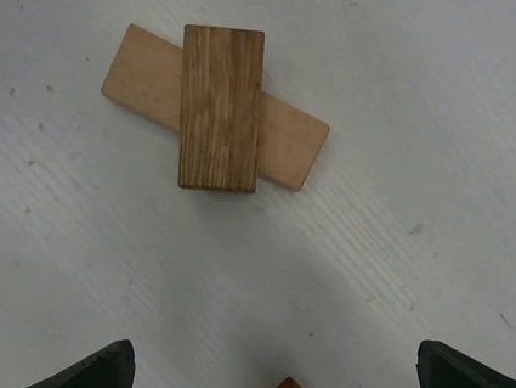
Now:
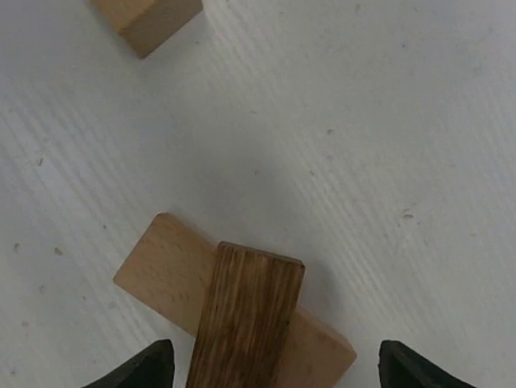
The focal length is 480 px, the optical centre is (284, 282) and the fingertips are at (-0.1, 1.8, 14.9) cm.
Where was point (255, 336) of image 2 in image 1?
[232, 102]
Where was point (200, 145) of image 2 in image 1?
out of view
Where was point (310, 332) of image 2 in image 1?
[282, 110]
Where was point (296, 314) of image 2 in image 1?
[268, 93]
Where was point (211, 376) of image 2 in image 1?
[200, 146]
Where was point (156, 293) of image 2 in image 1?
[140, 96]
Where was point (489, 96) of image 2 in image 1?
out of view
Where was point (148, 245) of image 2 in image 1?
[126, 52]
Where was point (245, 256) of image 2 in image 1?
[210, 30]
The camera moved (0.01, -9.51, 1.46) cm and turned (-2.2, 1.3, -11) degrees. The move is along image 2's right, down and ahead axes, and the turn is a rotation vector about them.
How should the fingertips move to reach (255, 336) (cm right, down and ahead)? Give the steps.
Same point in image 1: (232, 102)
Lens distortion: small
Corrected for the turn = (232, 102) rotated by (2.2, -1.3, 11) degrees = (258, 73)
Parallax in y = 73 - 336 = -263 px
Pixels from centre = 73 - 282 = -209 px
Depth = (focal length · move down - pixels from centre · move ahead) / parallax = (480 · (-9.51) - (-209) · 1.46) / (-263) = (-4564.8 - (-305.14)) / (-263) = -4259.66 / (-263) = 16.2 cm
Right of the camera = (x - centre x) · depth / focal length = (255 - 284) · 16.2 / 480 = -1.0 cm
Down from the camera = (y - centre y) · depth / focal length = (336 - 282) · 16.2 / 480 = 1.8 cm
Offset = (right, down, depth) - fingertips = (-1.0, 1.8, 16.2) - (-0.1, 1.8, 14.9) = (-0.9, 0.0, 1.3) cm
Between the fingers? maybe
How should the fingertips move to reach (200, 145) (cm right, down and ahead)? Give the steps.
Same point in image 1: out of view, so can't triangulate
Estimated depth ≈ 17.6 cm
Right of the camera = (x - centre x) · depth / focal length = (200 - 284) · 17.6 / 480 = -3.1 cm
Down from the camera = (y - centre y) · depth / focal length = (145 - 282) · 17.6 / 480 = -5.0 cm
Offset = (right, down, depth) - fingertips = (-3.1, -5.0, 17.6) - (-0.1, 1.8, 14.9) = (-3.0, -6.8, 2.7) cm
Between the fingers? no
